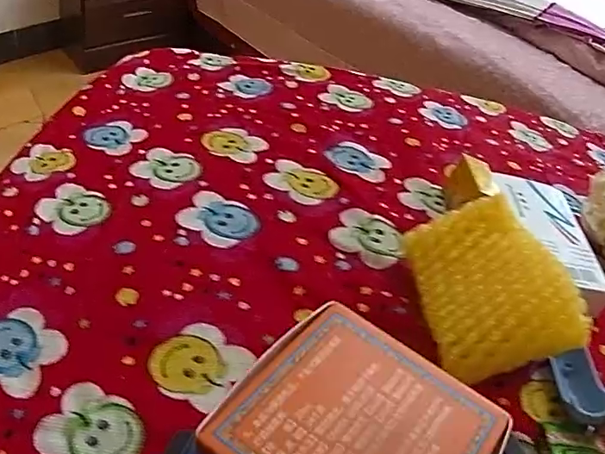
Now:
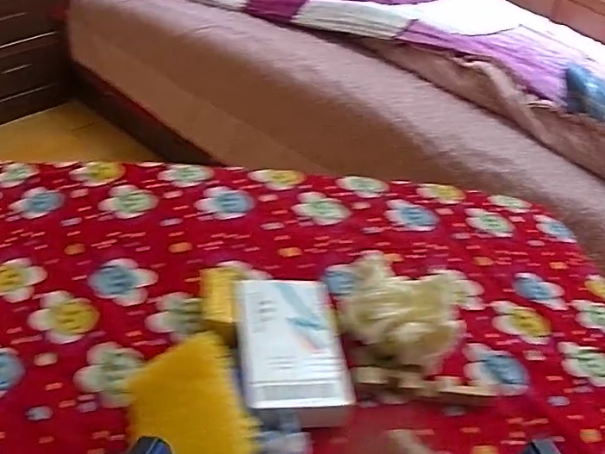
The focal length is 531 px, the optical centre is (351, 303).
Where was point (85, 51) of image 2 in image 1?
[210, 3]
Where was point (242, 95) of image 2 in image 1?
[382, 55]
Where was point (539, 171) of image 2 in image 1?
out of view
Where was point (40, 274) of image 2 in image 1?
[263, 144]
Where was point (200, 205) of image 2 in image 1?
[419, 112]
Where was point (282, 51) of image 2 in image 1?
[425, 17]
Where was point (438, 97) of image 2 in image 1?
[577, 78]
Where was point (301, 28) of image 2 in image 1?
[439, 0]
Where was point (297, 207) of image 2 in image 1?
[509, 131]
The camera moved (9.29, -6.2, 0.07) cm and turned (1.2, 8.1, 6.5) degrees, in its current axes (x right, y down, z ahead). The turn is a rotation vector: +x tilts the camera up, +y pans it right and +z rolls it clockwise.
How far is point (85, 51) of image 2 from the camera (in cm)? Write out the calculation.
Same point in image 1: (210, 3)
Lens distortion: too large to triangulate
Depth ≈ 140.6 cm
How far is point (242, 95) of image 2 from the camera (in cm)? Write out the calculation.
Same point in image 1: (382, 55)
Lens distortion: too large to triangulate
Depth ≈ 106.5 cm
